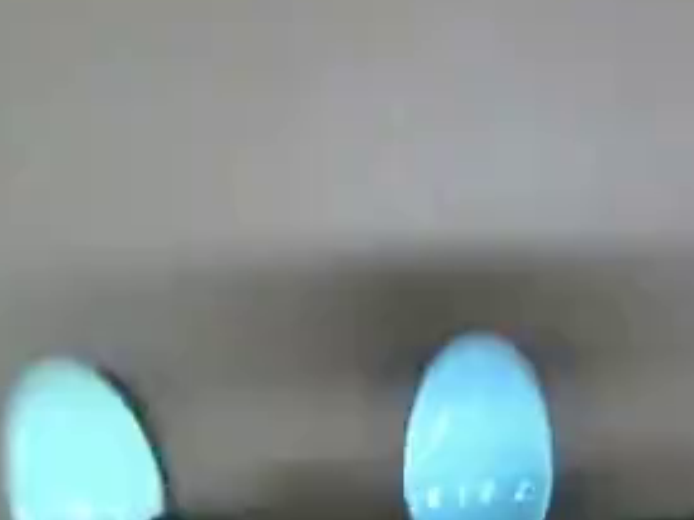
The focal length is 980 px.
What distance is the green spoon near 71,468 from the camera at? It's 22.6 cm away.
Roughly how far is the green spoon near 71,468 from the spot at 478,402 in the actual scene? 9.1 cm
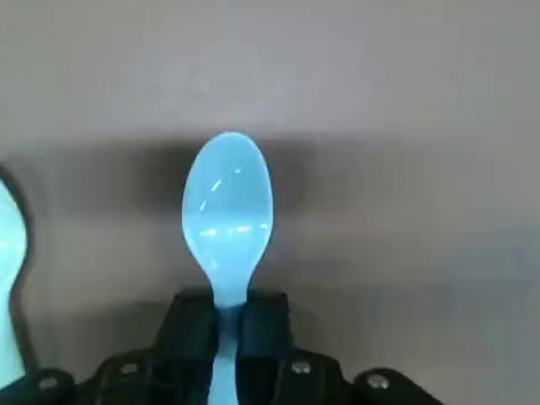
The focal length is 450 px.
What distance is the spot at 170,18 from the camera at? It's 15.7 cm away.
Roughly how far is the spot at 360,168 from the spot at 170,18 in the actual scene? 9.0 cm
